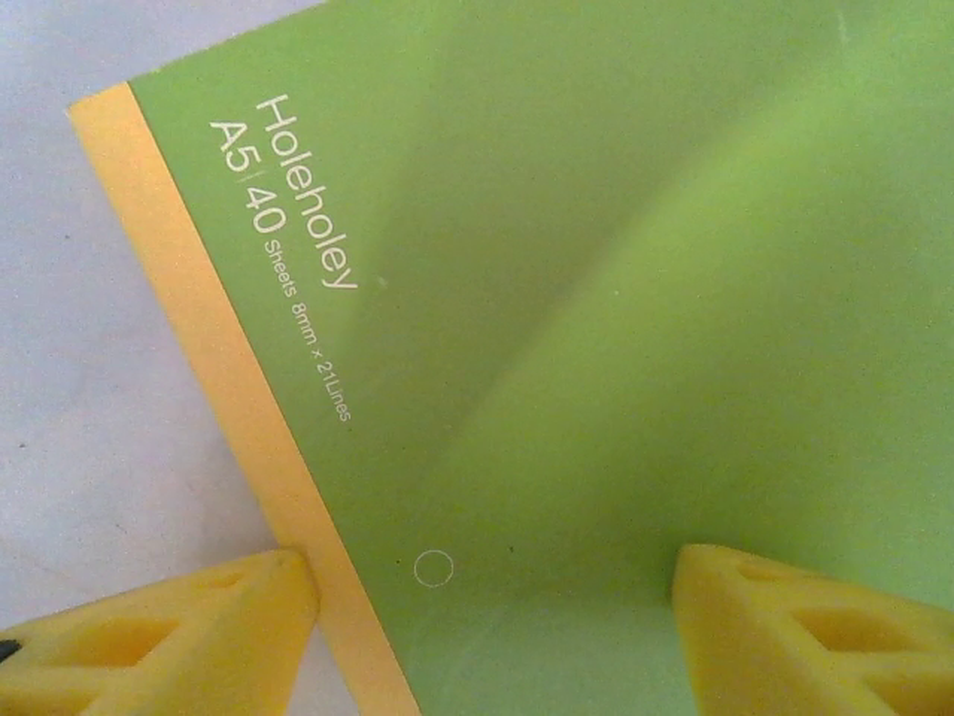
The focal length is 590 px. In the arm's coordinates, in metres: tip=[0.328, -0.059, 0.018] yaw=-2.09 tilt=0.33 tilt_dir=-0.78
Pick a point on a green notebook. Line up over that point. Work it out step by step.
Green notebook: pixel (596, 299)
Spot straight below the gripper: (487, 575)
Offset right in the image ~ 0.015 m
Offset up in the image ~ 0.044 m
Image right, in the arm's axes = (cos(yaw), sin(yaw)) = (cos(-2.09), sin(-2.09)) = (-0.496, -0.868)
Image up, in the arm's axes = (-sin(yaw), cos(yaw)) = (0.868, -0.496)
Move = offset right * image right + offset up * image up = 0.015 * (-0.496, -0.868) + 0.044 * (0.868, -0.496) = (0.031, -0.035) m
New position = tip + move = (0.328, -0.059) + (0.031, -0.035) = (0.359, -0.094) m
Length of the move = sqrt(0.031**2 + (-0.035)**2) = 0.047 m
Lined up already (within 0.02 m)? 0.047 >= 0.02, so no
